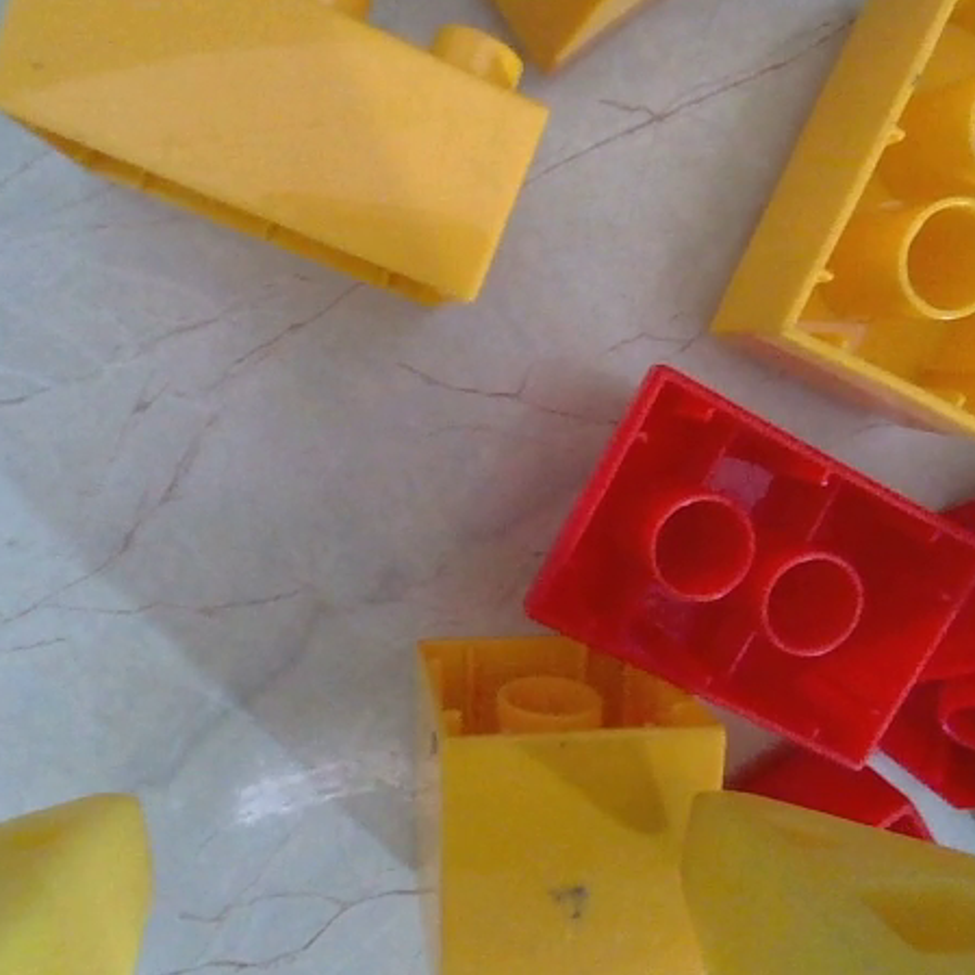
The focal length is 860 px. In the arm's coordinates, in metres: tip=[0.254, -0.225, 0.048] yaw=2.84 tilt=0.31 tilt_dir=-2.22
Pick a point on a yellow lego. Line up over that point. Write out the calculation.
Yellow lego: pixel (563, 830)
Spot straight below the gripper: (403, 783)
Error right in the image: about 0.017 m
Error up in the image: about -0.001 m
Image right, in the arm's axes = (cos(yaw), sin(yaw)) = (cos(2.84), sin(2.84)) = (-0.955, 0.297)
Image up, in the arm's axes = (-sin(yaw), cos(yaw)) = (-0.297, -0.955)
Move = error right * image right + error up * image up = 0.017 * (-0.955, 0.297) + (-0.001) * (-0.297, -0.955) = (-0.016, 0.006) m
Target = tip + move = (0.254, -0.225) + (-0.016, 0.006) = (0.238, -0.219) m
Distance to move = sqrt((-0.016)^2 + 0.006^2) = 0.017 m
Lined up to begin with (within 0.02 m)? 0.017 < 0.02, so yes
